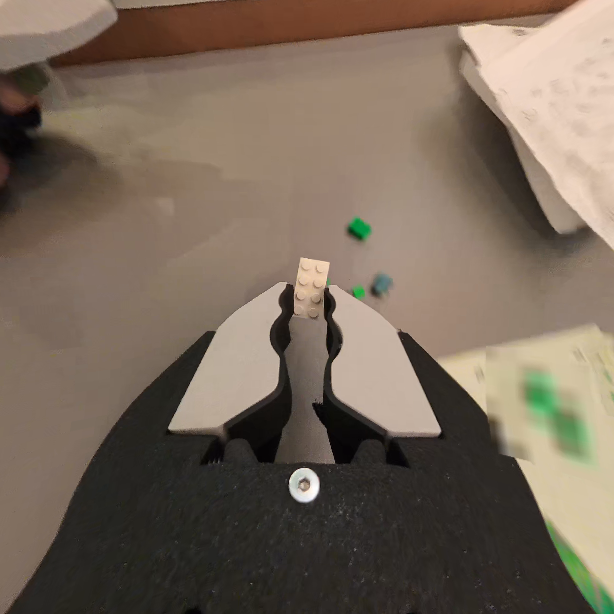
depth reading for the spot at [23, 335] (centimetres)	17.1
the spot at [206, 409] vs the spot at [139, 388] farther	spot at [139, 388]
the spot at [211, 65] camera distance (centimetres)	21.5
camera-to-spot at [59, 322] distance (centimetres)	17.5
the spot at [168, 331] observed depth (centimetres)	17.9
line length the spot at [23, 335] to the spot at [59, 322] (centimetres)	2.3
